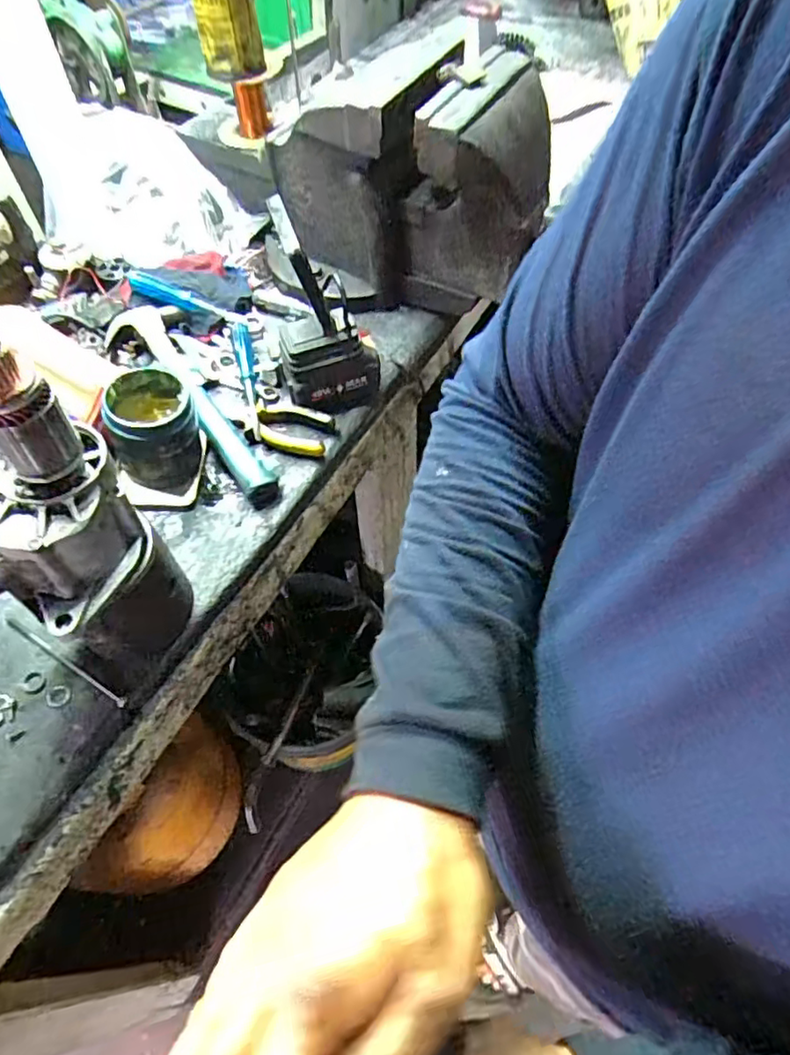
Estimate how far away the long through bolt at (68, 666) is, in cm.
58.2
